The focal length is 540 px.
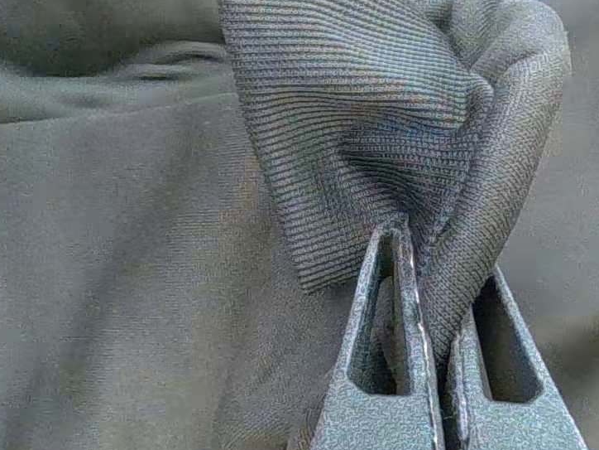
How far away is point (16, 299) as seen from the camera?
0.806 feet

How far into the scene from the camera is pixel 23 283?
0.801ft

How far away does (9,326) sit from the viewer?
0.812 feet

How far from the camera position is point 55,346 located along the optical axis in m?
0.24

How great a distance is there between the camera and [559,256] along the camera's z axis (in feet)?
0.91

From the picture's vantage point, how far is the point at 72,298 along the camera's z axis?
0.24m

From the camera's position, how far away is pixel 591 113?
312 millimetres
